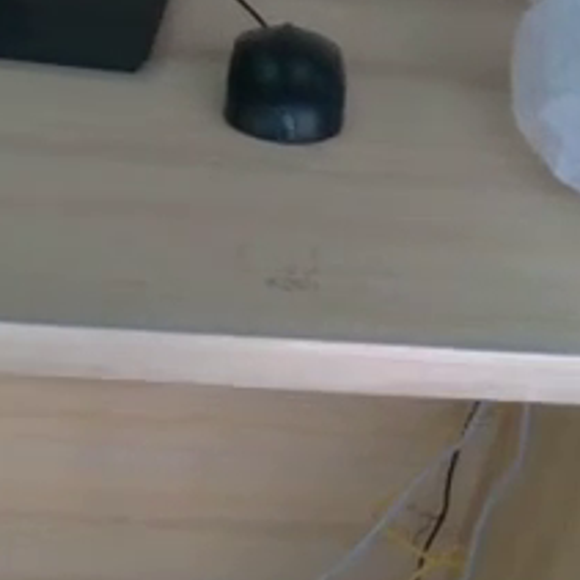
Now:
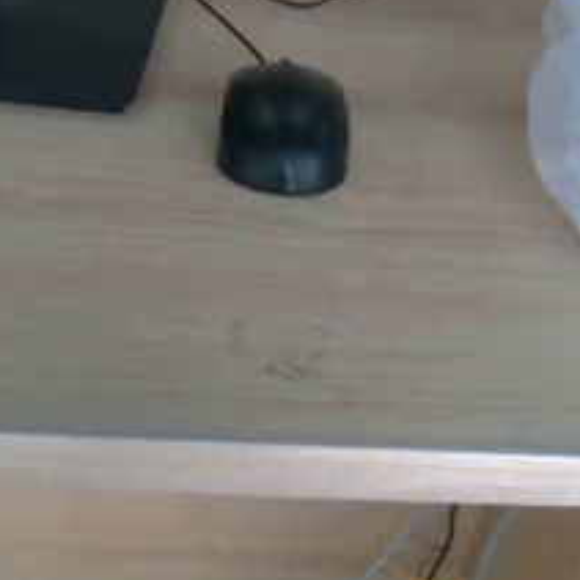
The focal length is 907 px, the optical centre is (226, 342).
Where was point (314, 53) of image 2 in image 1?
[315, 21]
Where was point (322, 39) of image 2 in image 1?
[324, 13]
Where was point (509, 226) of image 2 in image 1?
[491, 173]
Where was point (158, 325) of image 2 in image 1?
[171, 246]
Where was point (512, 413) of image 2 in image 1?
[486, 321]
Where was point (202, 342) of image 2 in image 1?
[211, 260]
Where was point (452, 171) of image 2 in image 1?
[440, 126]
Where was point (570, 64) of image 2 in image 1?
[547, 25]
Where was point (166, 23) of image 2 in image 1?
out of view
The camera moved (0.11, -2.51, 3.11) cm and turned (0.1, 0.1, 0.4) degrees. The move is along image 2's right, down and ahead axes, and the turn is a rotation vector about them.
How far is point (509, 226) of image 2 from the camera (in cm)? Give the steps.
Same point in image 1: (491, 173)
Lens distortion: small
Corrected for the turn = (491, 173) rotated by (-0.1, -0.1, -0.4) degrees = (488, 173)
Parallax in y = 173 - 226 = -53 px
Pixels from centre = 173 - 342 = -169 px
Depth = (focal length × move down - pixels from centre × move ahead) / parallax = (907 × (-2.51) - (-169) × 3.11) / (-53) = (-2276.57 - (-525.59)) / (-53) = -1750.98 / (-53) = 33.0 cm
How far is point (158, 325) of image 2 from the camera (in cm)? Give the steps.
Same point in image 1: (171, 246)
Lens distortion: small
Corrected for the turn = (171, 246) rotated by (-0.1, -0.1, -0.4) degrees = (169, 248)
Parallax in y = 248 - 325 = -77 px
Pixels from centre = 248 - 342 = -94 px
Depth = (focal length × move down - pixels from centre × move ahead) / parallax = (907 × (-2.51) - (-94) × 3.11) / (-77) = (-2276.57 - (-292.34)) / (-77) = -1984.23 / (-77) = 25.8 cm
